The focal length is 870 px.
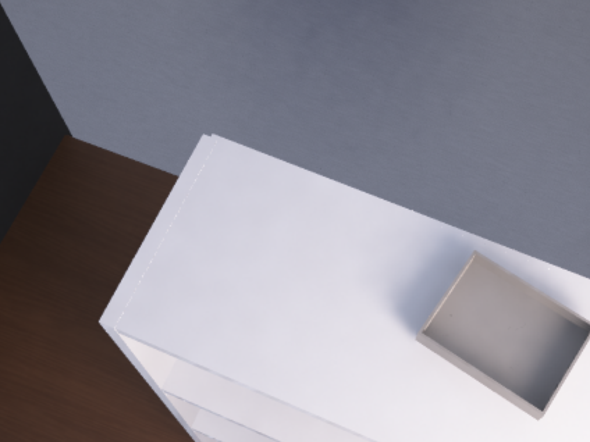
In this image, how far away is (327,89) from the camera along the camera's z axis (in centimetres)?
218.7

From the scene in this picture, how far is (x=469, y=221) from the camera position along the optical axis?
79.85 inches

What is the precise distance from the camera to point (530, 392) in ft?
2.04

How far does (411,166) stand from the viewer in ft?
6.87

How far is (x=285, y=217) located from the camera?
68.6 cm
